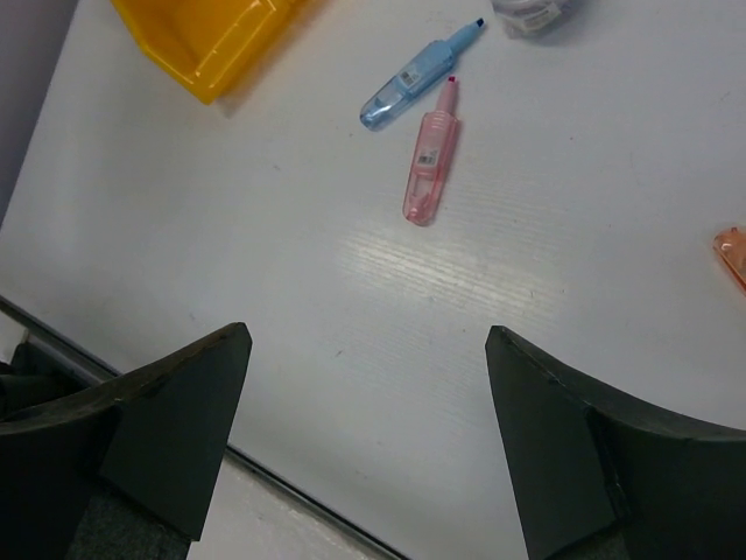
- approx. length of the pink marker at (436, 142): 11.6 centimetres
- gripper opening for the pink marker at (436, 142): 2.7 centimetres
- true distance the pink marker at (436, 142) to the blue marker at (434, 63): 6.5 centimetres
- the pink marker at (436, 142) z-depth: 33.2 centimetres
